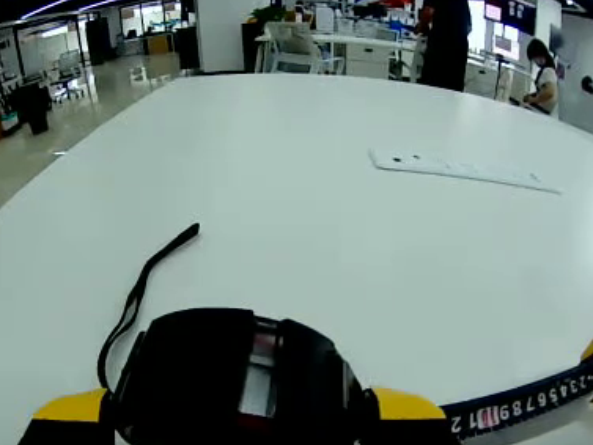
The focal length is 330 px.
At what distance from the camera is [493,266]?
9.42 inches

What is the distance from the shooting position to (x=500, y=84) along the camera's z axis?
2.842 meters

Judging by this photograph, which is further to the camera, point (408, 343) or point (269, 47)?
point (269, 47)

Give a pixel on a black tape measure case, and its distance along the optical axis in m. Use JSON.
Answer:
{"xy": [236, 403], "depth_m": 0.075}

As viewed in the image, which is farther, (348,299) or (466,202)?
(466,202)

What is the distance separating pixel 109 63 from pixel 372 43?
4.485 meters

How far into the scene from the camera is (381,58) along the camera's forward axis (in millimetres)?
2744

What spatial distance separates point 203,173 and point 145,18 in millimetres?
6179

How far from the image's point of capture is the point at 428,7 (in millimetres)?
2235

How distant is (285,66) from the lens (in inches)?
104.62

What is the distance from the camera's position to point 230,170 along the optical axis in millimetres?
350

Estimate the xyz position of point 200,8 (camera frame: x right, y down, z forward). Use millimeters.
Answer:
(-1383, -3423, 4322)

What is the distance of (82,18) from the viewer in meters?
4.197

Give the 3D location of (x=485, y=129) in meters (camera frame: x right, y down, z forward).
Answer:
(0.375, -0.183, 0.561)

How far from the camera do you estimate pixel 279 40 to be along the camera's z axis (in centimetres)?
258.9

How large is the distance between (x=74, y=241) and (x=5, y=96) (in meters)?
4.803

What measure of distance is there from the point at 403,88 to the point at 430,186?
0.547m

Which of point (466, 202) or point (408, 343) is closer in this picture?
point (408, 343)
